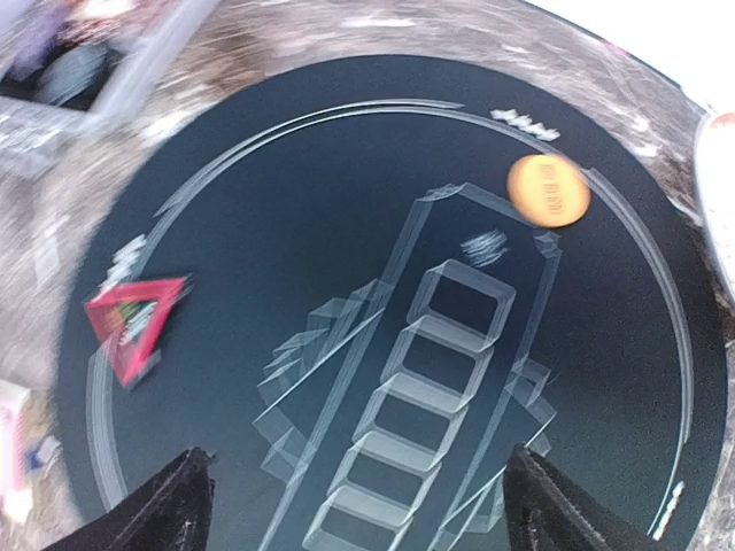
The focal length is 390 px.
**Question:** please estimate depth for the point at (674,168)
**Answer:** About 23.3 cm.

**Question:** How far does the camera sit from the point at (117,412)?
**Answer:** About 20.6 cm.

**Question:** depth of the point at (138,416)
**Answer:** About 20.5 cm.

